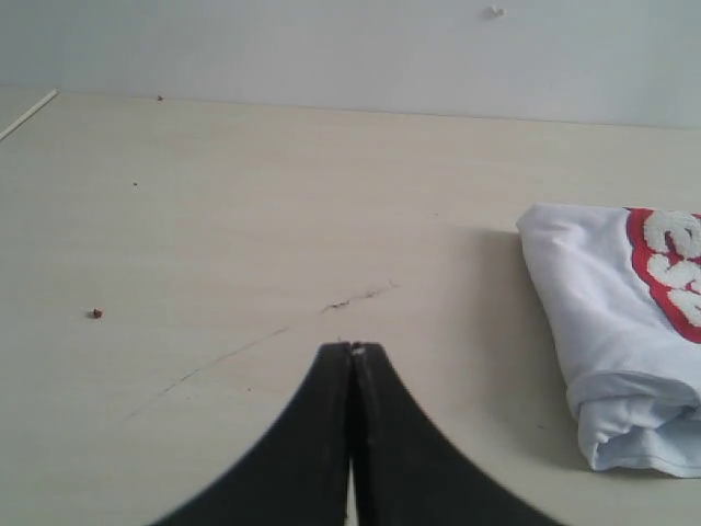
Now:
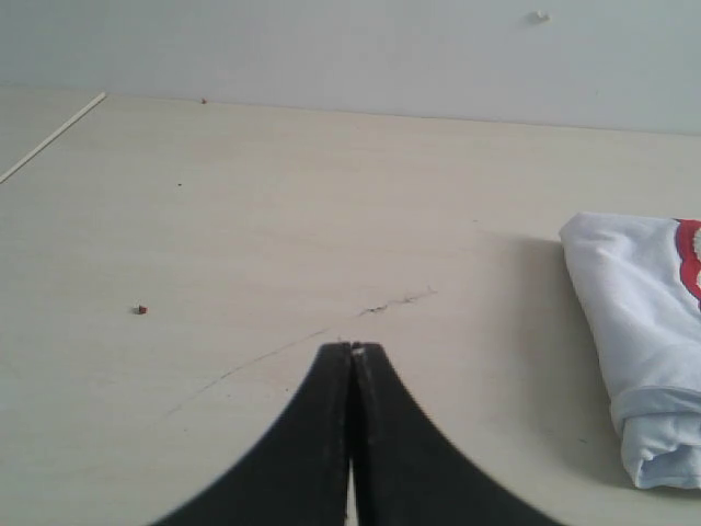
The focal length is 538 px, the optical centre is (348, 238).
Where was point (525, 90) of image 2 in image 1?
[482, 85]
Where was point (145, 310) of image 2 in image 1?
[100, 314]
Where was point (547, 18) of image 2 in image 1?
[501, 12]
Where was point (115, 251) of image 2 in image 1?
[67, 254]
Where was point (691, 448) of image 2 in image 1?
[643, 429]
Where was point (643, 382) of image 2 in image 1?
[597, 368]
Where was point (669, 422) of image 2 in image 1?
[622, 405]
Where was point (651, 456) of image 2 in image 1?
[606, 439]
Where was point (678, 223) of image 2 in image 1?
[629, 211]
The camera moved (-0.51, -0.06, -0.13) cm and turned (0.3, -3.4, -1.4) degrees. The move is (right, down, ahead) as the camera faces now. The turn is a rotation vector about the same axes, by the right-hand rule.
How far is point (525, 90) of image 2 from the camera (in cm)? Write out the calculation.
Match in image 1: (482, 85)
Lens distortion: small
Corrected for the turn = (482, 85) rotated by (-0.3, 3.4, 1.4) degrees = (520, 89)
Disparity in x = 520 − 525 = -5 px, too small to triangulate
Depth ≈ 65.1 cm
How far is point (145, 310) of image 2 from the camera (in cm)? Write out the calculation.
Match in image 1: (100, 314)
Lens distortion: small
Corrected for the turn = (100, 314) rotated by (-0.3, 3.4, 1.4) degrees = (136, 309)
Disparity in x = 136 − 145 = -9 px, too small to triangulate
Depth ≈ 37.7 cm
